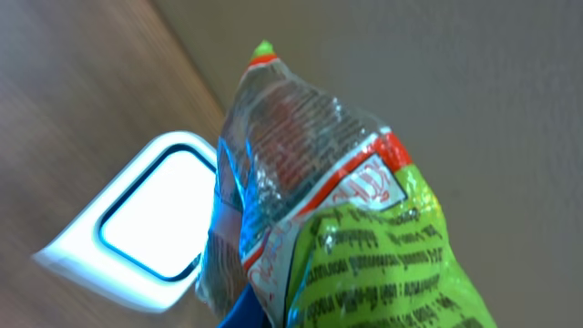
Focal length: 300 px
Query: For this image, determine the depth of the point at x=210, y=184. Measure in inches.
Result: 8.4 in.
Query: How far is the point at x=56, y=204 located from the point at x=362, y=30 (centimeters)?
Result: 25.2 cm.
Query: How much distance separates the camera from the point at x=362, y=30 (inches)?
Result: 7.6 in.
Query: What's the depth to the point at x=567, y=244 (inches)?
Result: 7.9 in.
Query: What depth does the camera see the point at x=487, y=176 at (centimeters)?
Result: 20.2 cm.
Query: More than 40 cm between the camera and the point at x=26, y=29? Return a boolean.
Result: False
